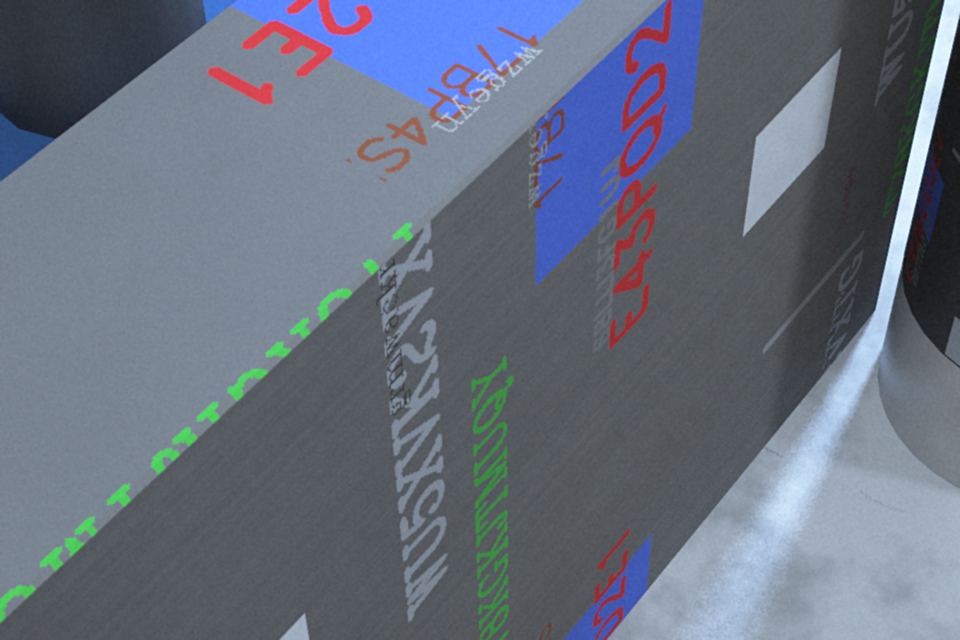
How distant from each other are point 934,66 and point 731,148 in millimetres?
236

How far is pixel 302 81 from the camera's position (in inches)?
10.72

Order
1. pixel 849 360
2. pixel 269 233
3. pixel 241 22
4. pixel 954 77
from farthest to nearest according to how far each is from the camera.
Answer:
1. pixel 849 360
2. pixel 954 77
3. pixel 241 22
4. pixel 269 233

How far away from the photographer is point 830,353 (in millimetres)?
469

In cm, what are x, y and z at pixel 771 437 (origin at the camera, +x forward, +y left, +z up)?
(45.9, -7.4, -3.0)

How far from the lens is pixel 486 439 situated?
307 mm

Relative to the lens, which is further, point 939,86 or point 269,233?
point 939,86

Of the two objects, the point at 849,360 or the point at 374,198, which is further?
the point at 849,360

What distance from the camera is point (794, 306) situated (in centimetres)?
42.2

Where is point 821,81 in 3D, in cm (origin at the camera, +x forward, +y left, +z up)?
(36.4, -6.8, 4.8)

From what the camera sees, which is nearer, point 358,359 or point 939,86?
point 358,359

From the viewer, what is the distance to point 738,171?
34.8 cm

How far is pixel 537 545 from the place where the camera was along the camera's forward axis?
0.35m

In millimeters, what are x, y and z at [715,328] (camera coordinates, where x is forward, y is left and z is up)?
(381, -49, -2)

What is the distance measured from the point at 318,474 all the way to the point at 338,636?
4.4 centimetres

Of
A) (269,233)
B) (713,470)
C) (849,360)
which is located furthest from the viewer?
(849,360)

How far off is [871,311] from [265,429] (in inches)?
10.85

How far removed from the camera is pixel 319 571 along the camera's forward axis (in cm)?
27.7

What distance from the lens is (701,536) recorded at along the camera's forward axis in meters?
0.44

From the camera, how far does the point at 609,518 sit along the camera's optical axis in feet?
1.25

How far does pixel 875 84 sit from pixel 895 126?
3.0 cm

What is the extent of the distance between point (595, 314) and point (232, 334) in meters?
0.10

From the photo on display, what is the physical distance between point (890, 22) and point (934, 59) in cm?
18.0
